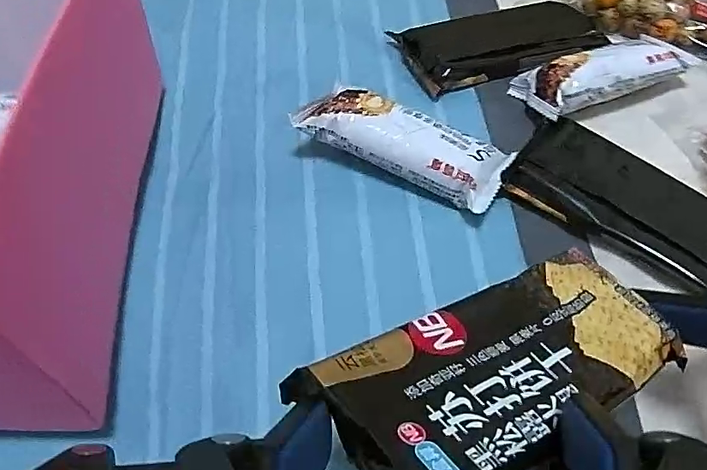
(1) Compared with the packet @ column 413, row 147, does the black cracker pack @ column 446, row 405 have more room between it and the photo's bottom edge?
Solution: no
(2) With y measured downward from the top of the image, whose center has the higher y number, the black cracker pack @ column 446, row 405 or the packet @ column 413, row 147?
Solution: the black cracker pack
